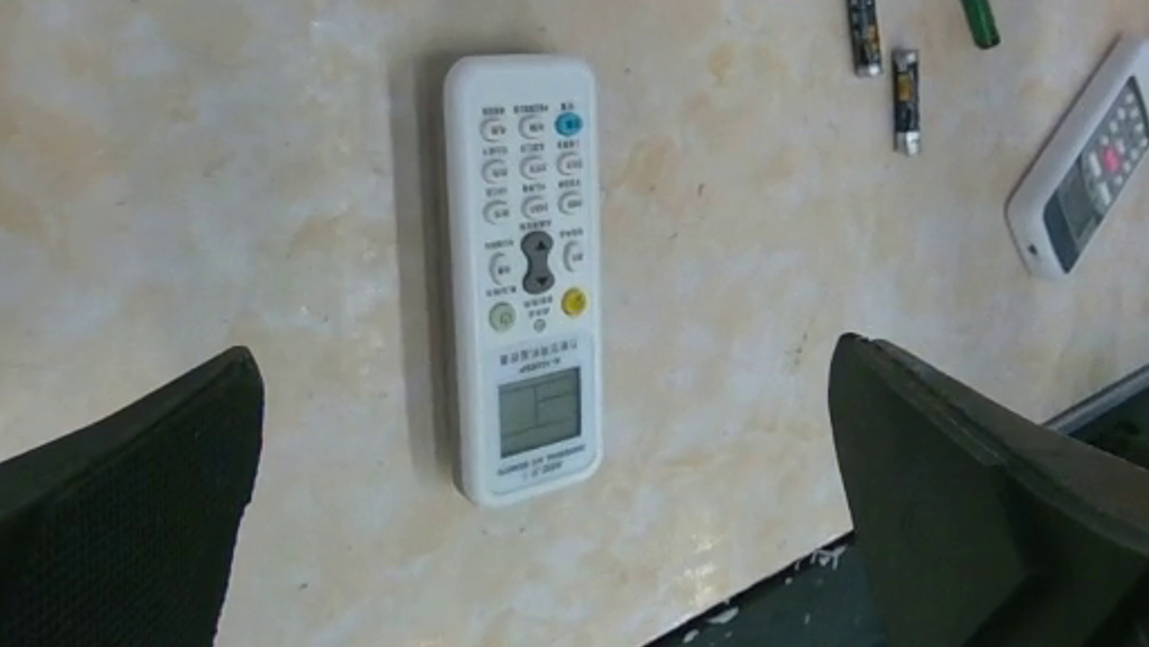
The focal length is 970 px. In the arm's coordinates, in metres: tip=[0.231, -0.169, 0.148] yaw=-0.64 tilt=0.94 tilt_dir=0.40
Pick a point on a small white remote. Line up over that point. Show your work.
Small white remote: at (519, 97)
Where the gripper would land: (271, 266)
Error right in the image ≈ 0.063 m
Error up in the image ≈ 0.046 m
Image right, in the arm's axes = (cos(yaw), sin(yaw)) = (cos(-0.64), sin(-0.64)) = (0.802, -0.597)
Image up, in the arm's axes = (-sin(yaw), cos(yaw)) = (0.597, 0.802)
Move = error right × image right + error up × image up = 0.063 × (0.802, -0.597) + 0.046 × (0.597, 0.802) = (0.078, -0.001) m
Goal = tip + move = (0.231, -0.169) + (0.078, -0.001) = (0.309, -0.170) m
Distance to move = √(0.078² + (-0.001)²) = 0.078 m
Lined up before the move (within 0.02 m)? 0.078 ≥ 0.02, so no
